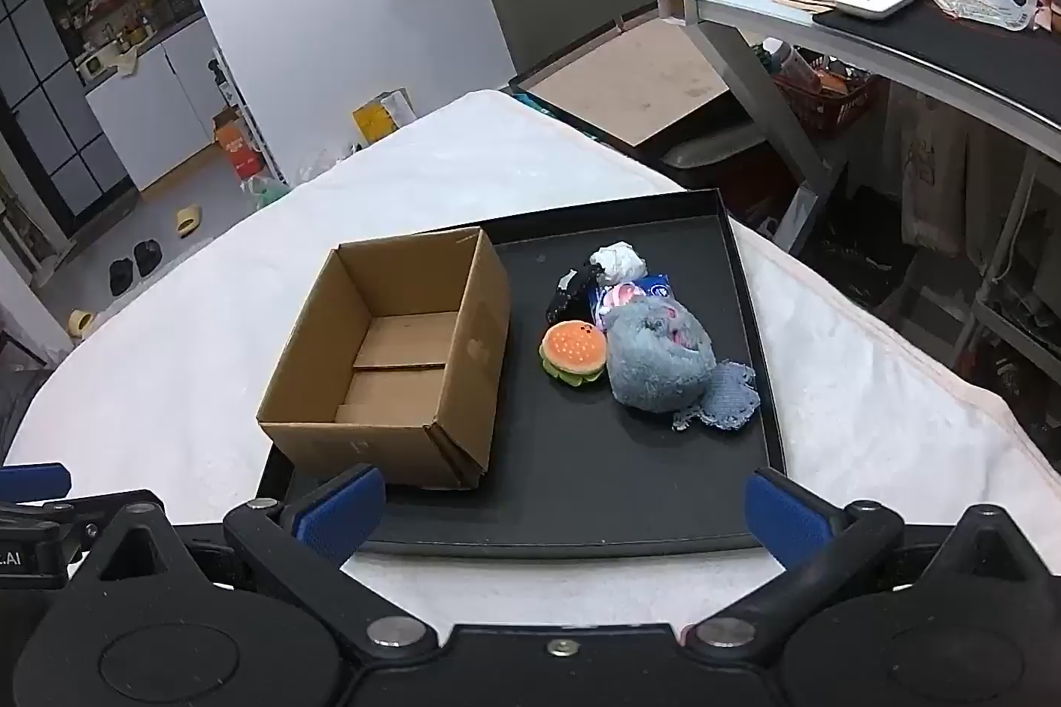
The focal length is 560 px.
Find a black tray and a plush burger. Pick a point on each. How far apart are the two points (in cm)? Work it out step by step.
Black tray: at (624, 479), depth ≈ 38.1 cm
Plush burger: at (575, 353), depth ≈ 42.7 cm
Gap in the image plane ≈ 9.3 cm
Depth gap = 42.7 − 38.1 = 4.6 cm
Straight-line distance = √(gap in the image plane² + depth gap²) = √(9.3² + 4.6²) = 10.4 cm
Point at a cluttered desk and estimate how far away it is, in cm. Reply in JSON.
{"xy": [962, 43], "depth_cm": 29.5}
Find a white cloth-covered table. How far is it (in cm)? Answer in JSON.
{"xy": [887, 426], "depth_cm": 35.0}
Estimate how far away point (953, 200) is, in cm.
56.5
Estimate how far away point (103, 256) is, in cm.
200.9
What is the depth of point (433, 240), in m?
0.452
